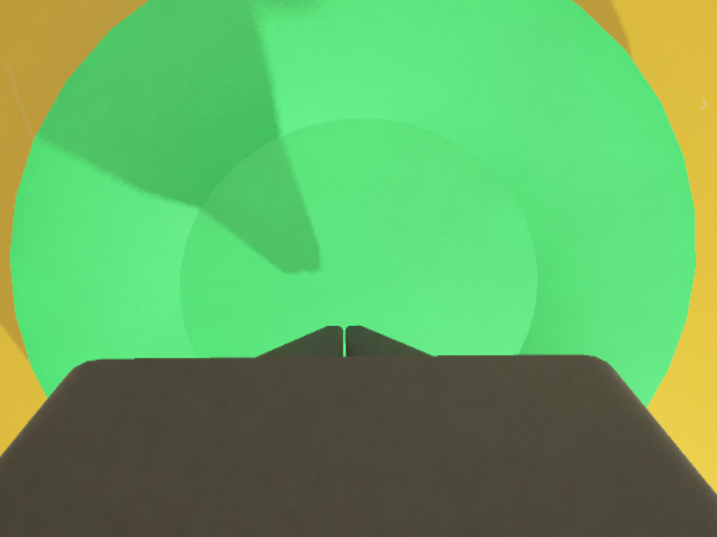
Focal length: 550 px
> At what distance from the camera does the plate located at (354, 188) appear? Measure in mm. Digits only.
145
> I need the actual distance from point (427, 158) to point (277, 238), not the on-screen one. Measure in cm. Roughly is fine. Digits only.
4
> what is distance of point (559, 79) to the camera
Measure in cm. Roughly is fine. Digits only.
13
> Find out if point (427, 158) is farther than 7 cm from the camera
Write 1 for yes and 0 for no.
1
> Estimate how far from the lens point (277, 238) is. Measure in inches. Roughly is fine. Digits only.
6
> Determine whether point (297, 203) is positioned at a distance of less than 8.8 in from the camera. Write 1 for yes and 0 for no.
1
